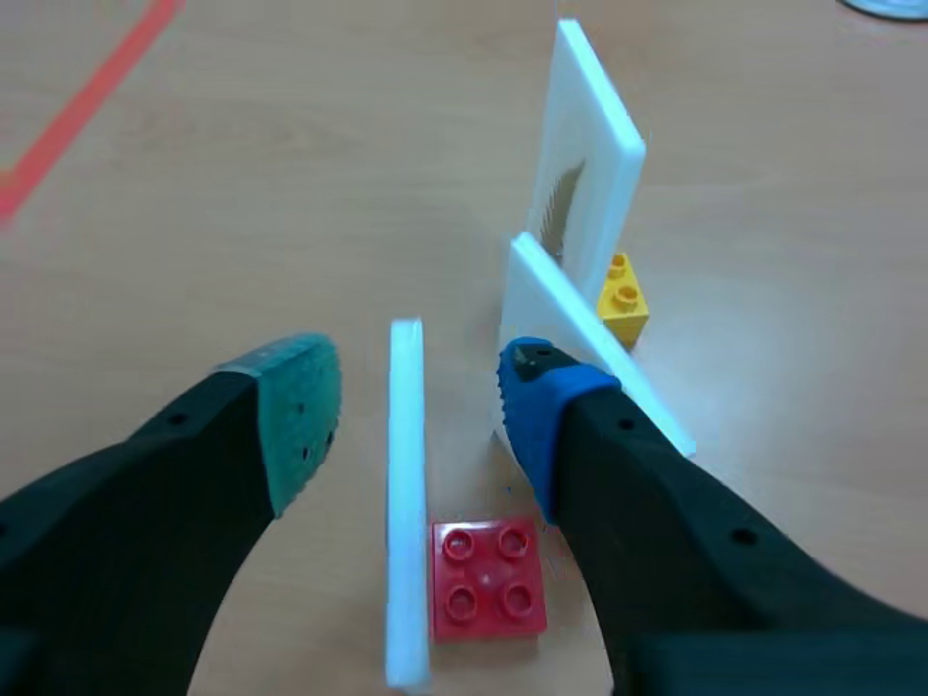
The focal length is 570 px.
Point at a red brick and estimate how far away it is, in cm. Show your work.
Position in the image: (489, 579)
Endpoints: (481, 522), (489, 639)
Apparent size = √((489 - 481)² + (639 - 522)²) = 117 px
Real size ≈ 3.4 cm
Distance from the camera = focal length · real size / apparent size = 570 · 3.4 / 117 = 16.6 cm
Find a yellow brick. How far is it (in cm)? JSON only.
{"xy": [624, 297], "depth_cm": 22.3}
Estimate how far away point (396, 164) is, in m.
0.303
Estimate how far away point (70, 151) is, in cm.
30.9
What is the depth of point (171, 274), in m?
0.264
